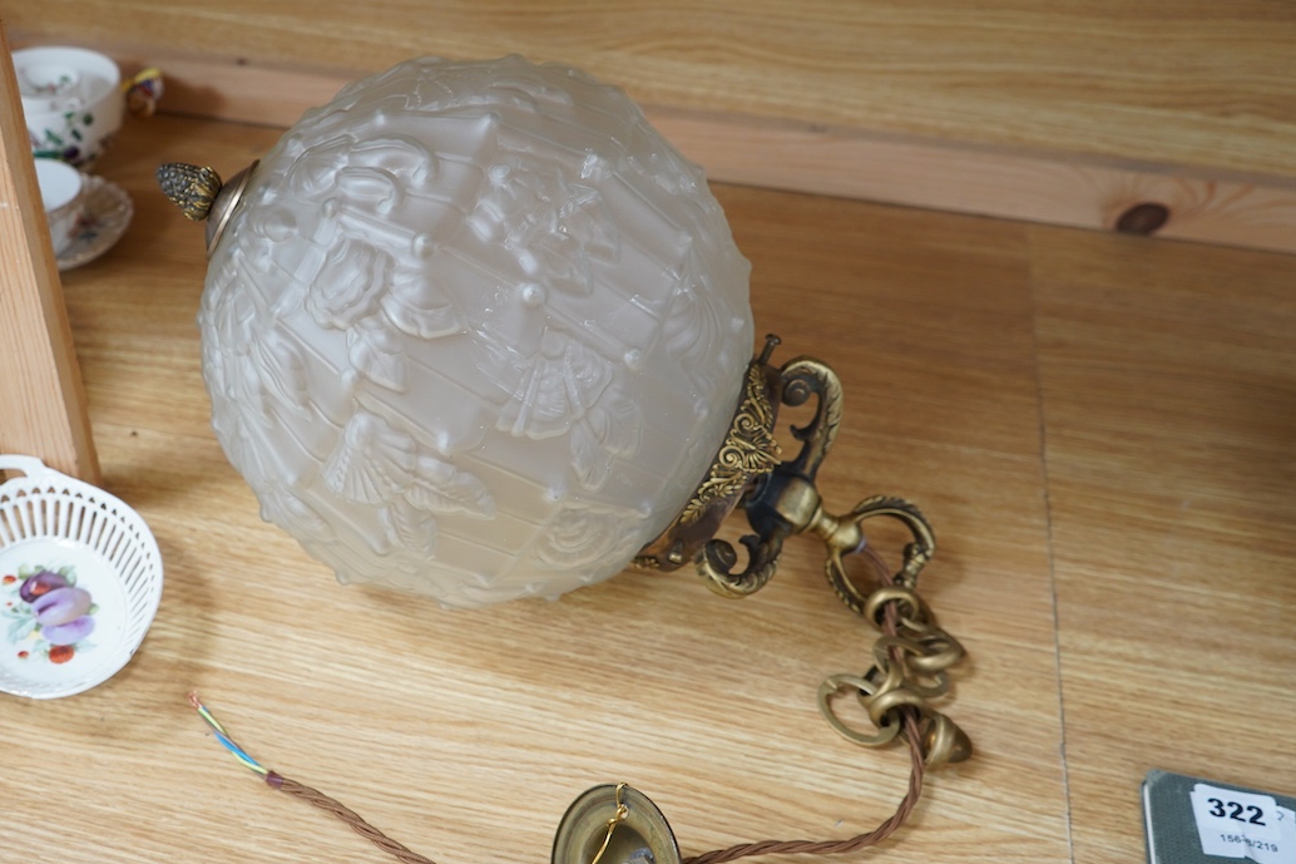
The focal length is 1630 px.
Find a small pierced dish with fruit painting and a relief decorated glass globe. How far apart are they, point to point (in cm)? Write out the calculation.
Small pierced dish with fruit painting: pixel (38, 581), depth ~ 76.1 cm
Relief decorated glass globe: pixel (473, 331), depth ~ 61.5 cm
Gap across the image ~ 22.6 cm
Depth gap = 76.1 - 61.5 = 14.6 cm
Straight-line distance = sqrt(gap across the image**2 + depth gap**2) = sqrt(22.6**2 + 14.6**2) = 26.9 cm
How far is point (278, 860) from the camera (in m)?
0.674
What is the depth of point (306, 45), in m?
1.066
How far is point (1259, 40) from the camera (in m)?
0.926
